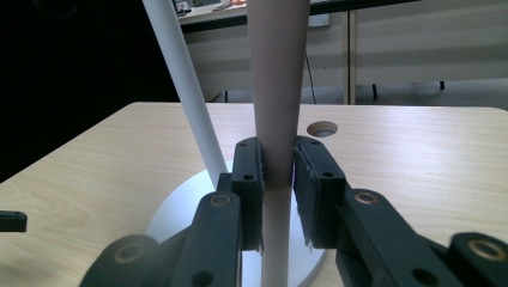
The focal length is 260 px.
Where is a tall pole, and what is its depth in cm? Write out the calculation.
Position in the image: (182, 90)
Opposite edges: (177, 93), (199, 85)
Span in pixels = √((199 - 177)² + (93 - 85)²) = 23 px
True span ≈ 1.9 cm
Distance from the camera = focal length × true span / span in pixels = 260 × 1.9 / 23 = 21.5 cm
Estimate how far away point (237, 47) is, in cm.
162.7
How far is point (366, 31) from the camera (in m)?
1.29
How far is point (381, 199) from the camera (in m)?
0.07
